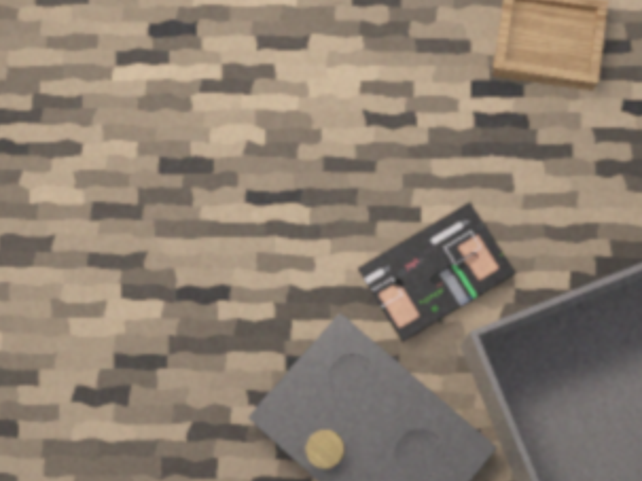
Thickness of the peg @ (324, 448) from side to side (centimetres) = 2.4 cm
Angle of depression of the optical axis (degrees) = 76°
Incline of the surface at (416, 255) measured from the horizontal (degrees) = 0°
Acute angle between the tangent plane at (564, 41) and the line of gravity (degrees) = 90°
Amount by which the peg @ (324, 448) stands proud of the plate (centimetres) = 1.1 cm
